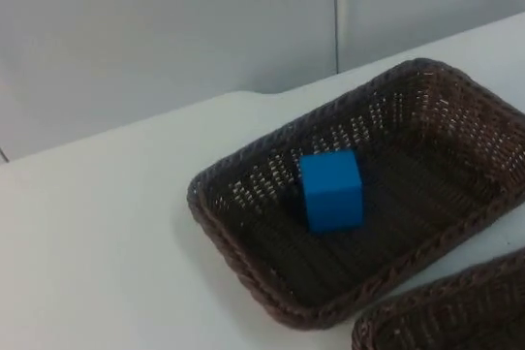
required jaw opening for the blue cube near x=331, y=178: 5 cm
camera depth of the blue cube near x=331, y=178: 51 cm
